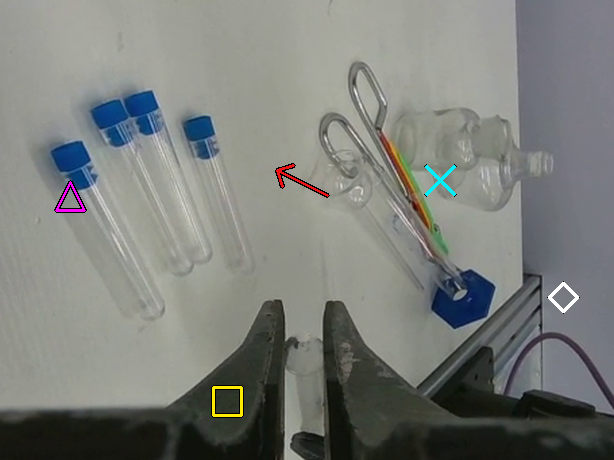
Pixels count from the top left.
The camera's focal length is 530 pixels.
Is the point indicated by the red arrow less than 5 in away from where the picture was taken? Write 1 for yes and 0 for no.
0
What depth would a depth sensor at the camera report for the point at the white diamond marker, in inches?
About 28.0 in
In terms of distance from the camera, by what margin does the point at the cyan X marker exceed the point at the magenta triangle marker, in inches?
About 9.8 in
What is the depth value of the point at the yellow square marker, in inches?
About 3.2 in
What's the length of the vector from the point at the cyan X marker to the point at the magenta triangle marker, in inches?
About 12.9 in
